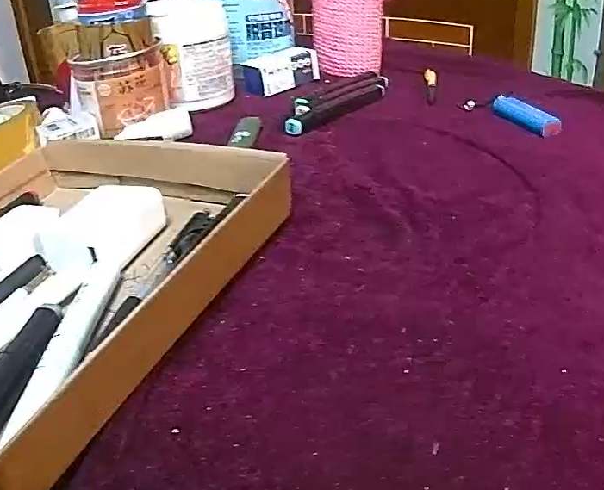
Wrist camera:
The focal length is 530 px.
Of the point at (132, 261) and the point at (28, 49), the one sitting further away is the point at (28, 49).
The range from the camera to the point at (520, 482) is 6.8 inches.
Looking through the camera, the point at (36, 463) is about 5.7 inches away.
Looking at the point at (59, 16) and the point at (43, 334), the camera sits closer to the point at (43, 334).
